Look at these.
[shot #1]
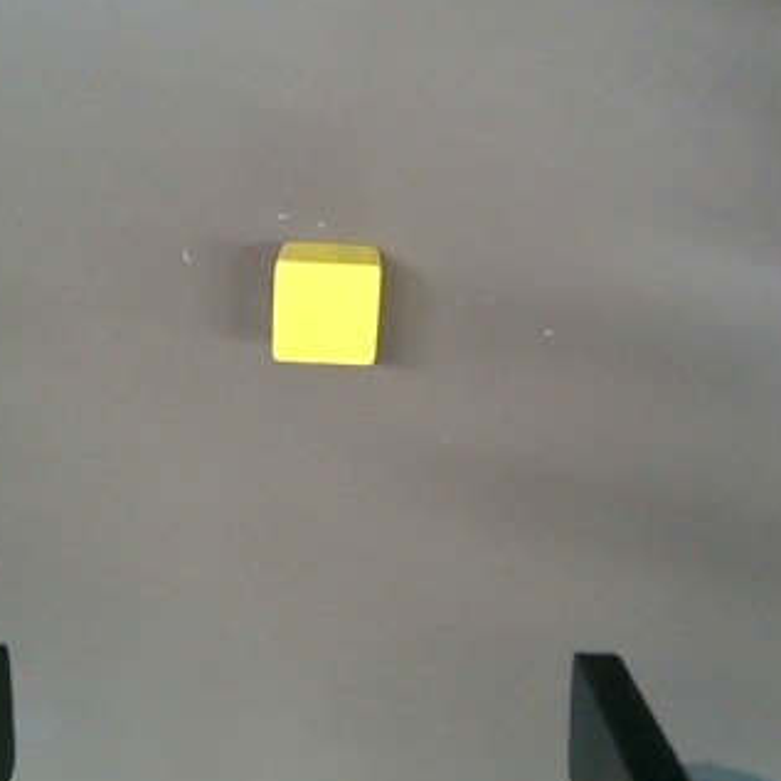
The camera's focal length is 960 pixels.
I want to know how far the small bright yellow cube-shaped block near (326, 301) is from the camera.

44.6 centimeters.

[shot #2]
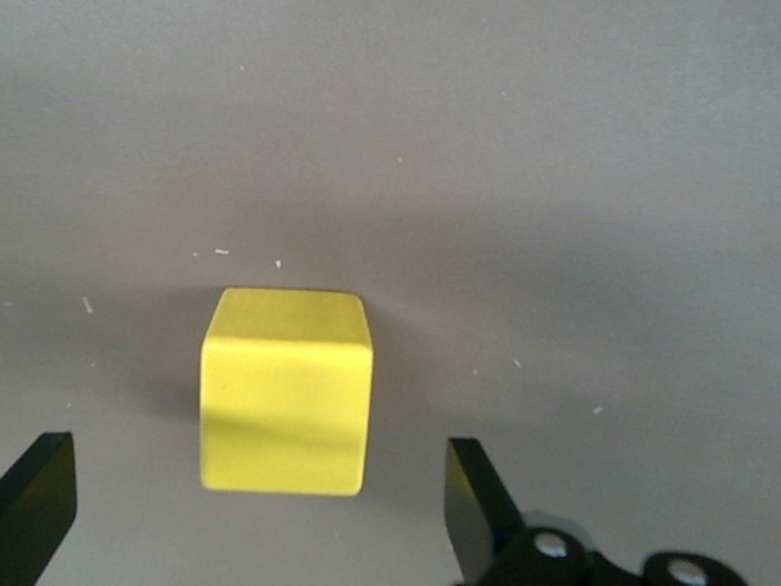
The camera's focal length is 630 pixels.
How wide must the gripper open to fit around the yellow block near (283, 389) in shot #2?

5.0 centimeters.

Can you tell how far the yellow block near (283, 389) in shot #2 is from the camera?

18.5 centimeters.

